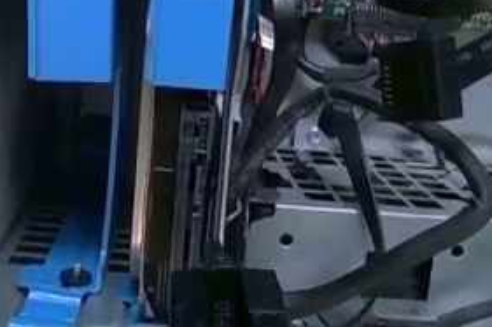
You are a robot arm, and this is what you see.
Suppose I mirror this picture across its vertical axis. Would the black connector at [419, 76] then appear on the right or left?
left

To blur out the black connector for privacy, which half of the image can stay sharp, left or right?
left

